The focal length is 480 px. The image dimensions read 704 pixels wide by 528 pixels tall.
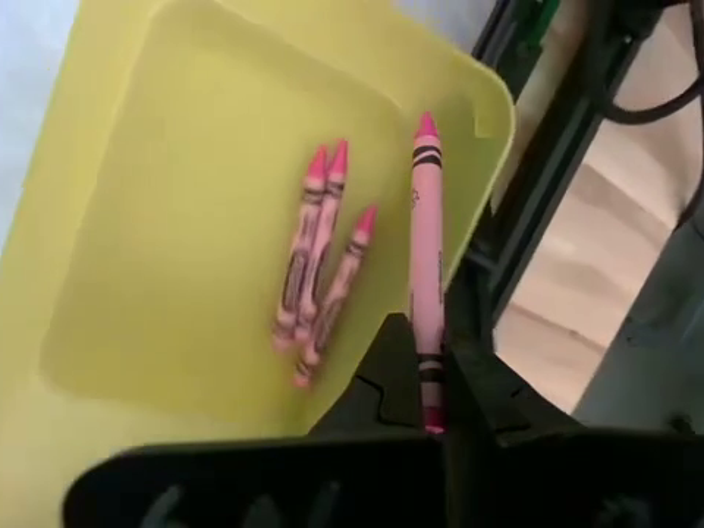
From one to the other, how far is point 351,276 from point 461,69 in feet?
0.325

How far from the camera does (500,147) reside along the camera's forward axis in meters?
0.159

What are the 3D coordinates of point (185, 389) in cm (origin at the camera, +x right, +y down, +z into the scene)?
(-7.3, 5.6, 21.5)

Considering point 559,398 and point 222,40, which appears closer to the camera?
point 222,40

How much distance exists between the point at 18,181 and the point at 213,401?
117mm

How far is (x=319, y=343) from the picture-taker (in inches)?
8.60

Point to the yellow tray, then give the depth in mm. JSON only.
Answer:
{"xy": [188, 220], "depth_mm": 197}

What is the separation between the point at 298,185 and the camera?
204 mm

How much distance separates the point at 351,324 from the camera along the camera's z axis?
0.215 meters

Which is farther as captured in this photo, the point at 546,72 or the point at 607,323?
the point at 607,323

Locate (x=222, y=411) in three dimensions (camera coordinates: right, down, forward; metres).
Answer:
(-0.059, 0.068, 0.222)

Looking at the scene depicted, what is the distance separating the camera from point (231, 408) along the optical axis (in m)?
0.223

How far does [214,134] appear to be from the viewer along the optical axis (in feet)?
0.627

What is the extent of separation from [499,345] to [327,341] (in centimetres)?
11.2

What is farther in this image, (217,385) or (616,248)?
(616,248)

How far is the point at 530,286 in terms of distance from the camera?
26.9 centimetres

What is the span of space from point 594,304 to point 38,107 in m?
0.300

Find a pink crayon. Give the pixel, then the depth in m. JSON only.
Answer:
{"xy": [426, 251], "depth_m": 0.105}

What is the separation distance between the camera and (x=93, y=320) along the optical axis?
196 millimetres
